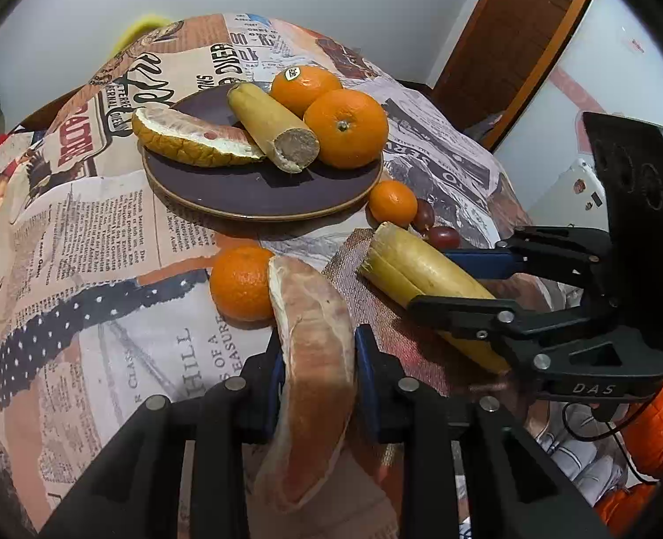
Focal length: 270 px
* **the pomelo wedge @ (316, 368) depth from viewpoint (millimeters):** 89
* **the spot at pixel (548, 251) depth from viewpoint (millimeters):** 119
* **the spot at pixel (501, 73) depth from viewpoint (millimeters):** 1251
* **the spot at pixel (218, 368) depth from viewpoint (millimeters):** 109
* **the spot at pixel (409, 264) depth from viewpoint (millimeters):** 131
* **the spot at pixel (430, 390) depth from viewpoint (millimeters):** 74
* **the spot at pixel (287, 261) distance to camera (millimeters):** 115
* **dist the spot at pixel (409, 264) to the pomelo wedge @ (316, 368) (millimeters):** 71
